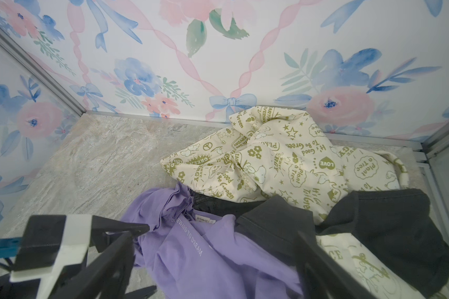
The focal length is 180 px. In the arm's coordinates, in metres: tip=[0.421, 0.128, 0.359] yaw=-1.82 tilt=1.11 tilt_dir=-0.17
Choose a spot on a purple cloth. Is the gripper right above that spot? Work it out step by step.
Purple cloth: pixel (199, 260)
Where the gripper would land: (238, 267)
Gap right in the picture ~ -0.066 m
Gap up in the picture ~ 0.011 m
Picture right, in the arm's axes = (cos(yaw), sin(yaw)) = (cos(-1.82), sin(-1.82)) = (-0.247, -0.969)
Picture up, in the arm's axes = (-sin(yaw), cos(yaw)) = (0.969, -0.247)
Move = gap right * picture right + gap up * picture up = -0.066 * (-0.247, -0.969) + 0.011 * (0.969, -0.247) = (0.027, 0.061) m
Goal = tip + move = (0.421, 0.128) + (0.027, 0.061) = (0.448, 0.189) m
Length of the move = sqrt(0.027**2 + 0.061**2) = 0.067 m
Lined up (within 0.02 m)? 0.067 >= 0.02, so no
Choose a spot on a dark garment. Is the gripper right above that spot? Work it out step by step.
Dark garment: pixel (386, 218)
Where the gripper would land: (238, 267)
Gap right in the picture ~ 0.276 m
Gap up in the picture ~ 0.065 m
Picture right, in the arm's axes = (cos(yaw), sin(yaw)) = (cos(-1.82), sin(-1.82)) = (-0.247, -0.969)
Picture up, in the arm's axes = (-sin(yaw), cos(yaw)) = (0.969, -0.247)
Move = gap right * picture right + gap up * picture up = 0.276 * (-0.247, -0.969) + 0.065 * (0.969, -0.247) = (-0.005, -0.283) m
Goal = tip + move = (0.421, 0.128) + (-0.005, -0.283) = (0.416, -0.155) m
Length of the move = sqrt((-0.005)**2 + (-0.283)**2) = 0.283 m
Lined up (within 0.02 m)? 0.283 >= 0.02, so no
